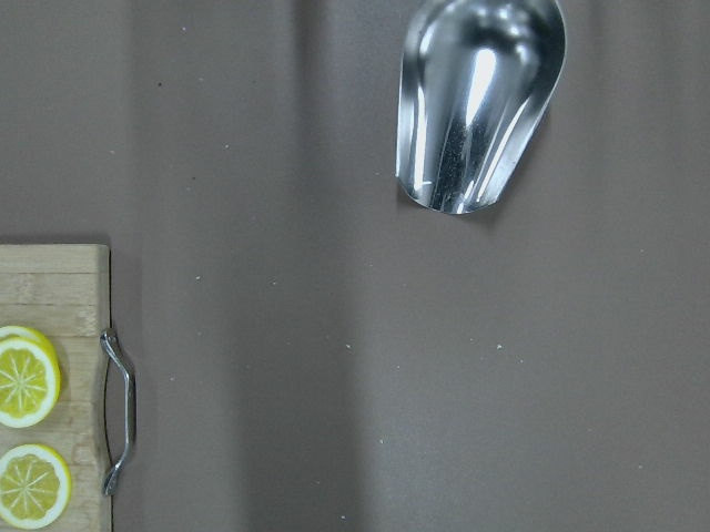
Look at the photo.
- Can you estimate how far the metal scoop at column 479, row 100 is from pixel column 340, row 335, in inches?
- The distance is about 7.2 in.
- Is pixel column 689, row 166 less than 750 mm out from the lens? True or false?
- true
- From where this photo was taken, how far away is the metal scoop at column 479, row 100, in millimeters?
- It's 327 mm away.
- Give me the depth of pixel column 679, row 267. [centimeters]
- I'd estimate 34.1 cm.
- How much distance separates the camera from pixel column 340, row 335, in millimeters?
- The depth is 362 mm.
